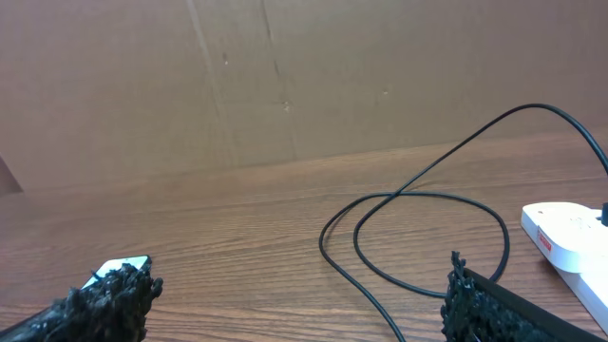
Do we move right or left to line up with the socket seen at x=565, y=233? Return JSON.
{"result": "right"}
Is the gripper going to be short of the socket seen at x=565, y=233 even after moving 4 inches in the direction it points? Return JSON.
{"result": true}
